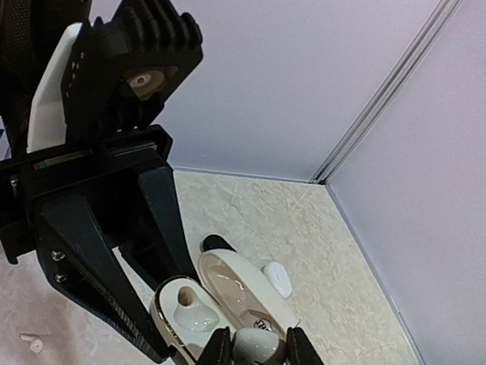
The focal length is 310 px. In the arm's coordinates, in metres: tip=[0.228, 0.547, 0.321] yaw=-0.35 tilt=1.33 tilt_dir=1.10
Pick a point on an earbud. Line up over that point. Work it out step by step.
Earbud: pixel (259, 353)
Where the gripper would land: (257, 341)
Gap right in the image: about -0.003 m
Gap up in the image: about -0.007 m
Image right, in the arm's axes = (cos(yaw), sin(yaw)) = (cos(-0.35), sin(-0.35)) = (0.939, -0.343)
Image up, in the arm's axes = (-sin(yaw), cos(yaw)) = (0.343, 0.939)
Move = gap right * image right + gap up * image up = -0.003 * (0.939, -0.343) + (-0.007) * (0.343, 0.939) = (-0.005, -0.006) m
New position = tip + move = (0.228, 0.547) + (-0.005, -0.006) = (0.223, 0.541) m
Distance to move = sqrt((-0.005)^2 + (-0.006)^2) = 0.008 m
Lined up already (within 0.02 m)? 0.008 < 0.02, so yes
